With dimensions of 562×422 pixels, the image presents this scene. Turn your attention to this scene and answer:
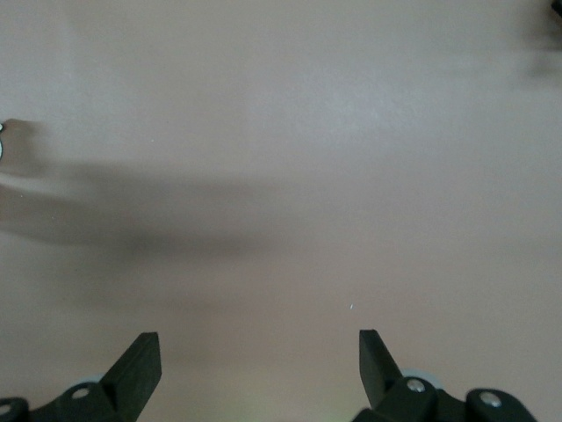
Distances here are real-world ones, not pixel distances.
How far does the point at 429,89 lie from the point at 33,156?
2.121 feet

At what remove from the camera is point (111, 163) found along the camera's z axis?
558 millimetres

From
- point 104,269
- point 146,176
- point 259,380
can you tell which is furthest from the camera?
point 259,380

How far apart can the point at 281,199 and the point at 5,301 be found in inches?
21.52

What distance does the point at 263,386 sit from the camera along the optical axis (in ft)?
2.110

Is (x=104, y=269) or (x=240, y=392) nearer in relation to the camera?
(x=104, y=269)

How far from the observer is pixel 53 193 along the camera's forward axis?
573 mm

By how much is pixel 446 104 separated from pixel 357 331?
409mm

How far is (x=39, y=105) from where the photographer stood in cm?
54.0

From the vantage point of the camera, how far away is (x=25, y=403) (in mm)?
102

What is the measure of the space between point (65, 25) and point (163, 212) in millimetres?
318

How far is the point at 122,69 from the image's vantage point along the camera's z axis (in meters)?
0.524

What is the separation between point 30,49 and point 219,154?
33.1cm

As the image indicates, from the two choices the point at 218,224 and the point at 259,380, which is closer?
the point at 218,224

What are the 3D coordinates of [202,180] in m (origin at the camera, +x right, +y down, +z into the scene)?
(-0.133, -0.052, 0.559)

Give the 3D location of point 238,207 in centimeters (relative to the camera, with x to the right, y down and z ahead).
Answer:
(-7.5, -0.7, 56.7)

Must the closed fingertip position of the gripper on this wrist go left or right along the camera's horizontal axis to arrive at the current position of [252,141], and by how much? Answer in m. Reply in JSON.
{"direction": "left", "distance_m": 0.038}

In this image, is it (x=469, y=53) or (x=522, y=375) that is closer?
(x=469, y=53)

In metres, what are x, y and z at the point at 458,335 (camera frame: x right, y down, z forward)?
(0.314, 0.220, 0.603)

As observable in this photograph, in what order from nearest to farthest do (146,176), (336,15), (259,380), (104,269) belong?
(336,15)
(146,176)
(104,269)
(259,380)

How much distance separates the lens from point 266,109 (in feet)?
1.738

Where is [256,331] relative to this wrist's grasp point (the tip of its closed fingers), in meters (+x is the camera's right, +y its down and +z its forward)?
(-0.037, 0.158, 0.454)

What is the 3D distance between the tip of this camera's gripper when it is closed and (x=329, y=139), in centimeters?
42.0

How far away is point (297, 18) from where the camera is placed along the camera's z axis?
1.635ft

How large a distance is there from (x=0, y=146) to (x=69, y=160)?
0.115 metres

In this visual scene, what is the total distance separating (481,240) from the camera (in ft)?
1.847

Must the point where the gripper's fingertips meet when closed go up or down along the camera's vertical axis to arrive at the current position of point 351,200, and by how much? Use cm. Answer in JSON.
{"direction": "up", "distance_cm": 8.0}
